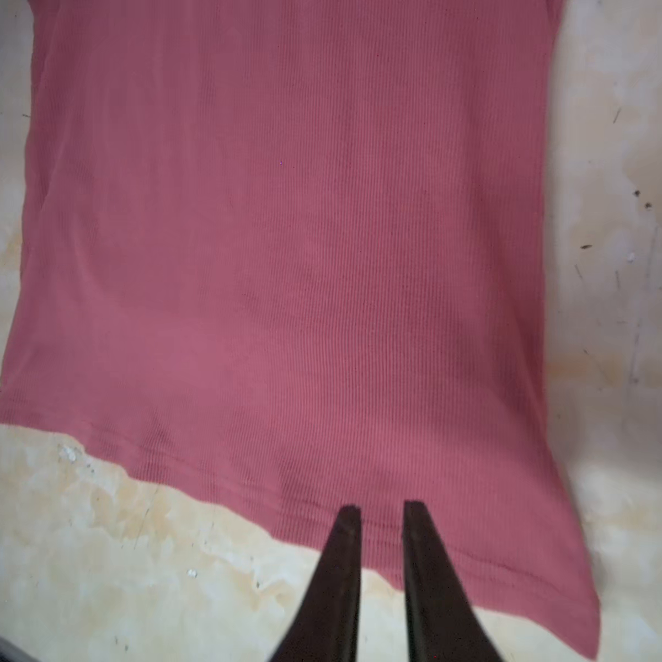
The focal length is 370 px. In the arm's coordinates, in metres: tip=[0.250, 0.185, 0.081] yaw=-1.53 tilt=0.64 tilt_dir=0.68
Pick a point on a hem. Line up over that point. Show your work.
Hem: at (209, 482)
Going straight down, the gripper lands at: (439, 460)
Error right in the image ≈ -0.131 m
Error up in the image ≈ -0.029 m
Image right, in the arm's axes = (cos(yaw), sin(yaw)) = (cos(-1.53), sin(-1.53)) = (0.041, -0.999)
Image up, in the arm's axes = (-sin(yaw), cos(yaw)) = (0.999, 0.041)
Move = error right × image right + error up × image up = -0.131 × (0.041, -0.999) + (-0.029) × (0.999, 0.041) = (-0.034, 0.130) m
Goal = tip + move = (0.250, 0.185) + (-0.034, 0.130) = (0.216, 0.315) m
Length of the move = √((-0.034)² + 0.130²) = 0.134 m
Lined up already (within 0.02 m)? 0.134 ≥ 0.02, so no
